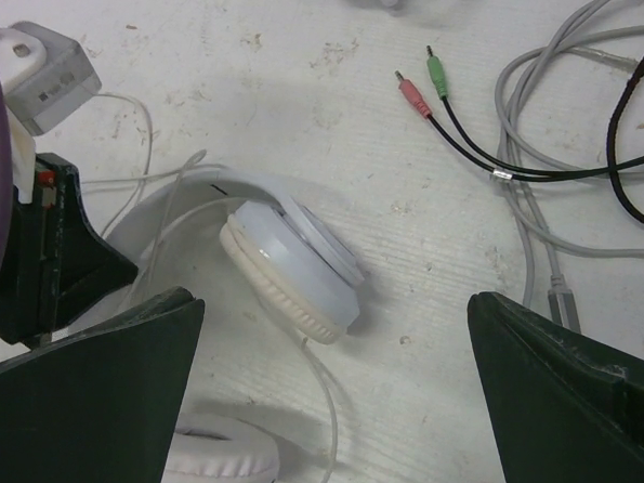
the spot at column 538, row 226 camera distance (meters): 0.262
estimated depth of the spot at column 355, row 256 (meters): 0.299
est. distance the spot at column 373, row 386 to the spot at column 258, row 152 (meters): 0.179
the spot at column 258, row 152 distance from lens (meters): 0.340
camera range to the spot at column 373, row 386 (meters): 0.278
closer: the spot at column 140, row 47 or the spot at column 134, row 396: spot at column 134, row 396
the spot at column 449, row 184 camera range (meters): 0.290
measured distance the spot at column 449, row 184 to the spot at column 134, row 396 (meters): 0.231
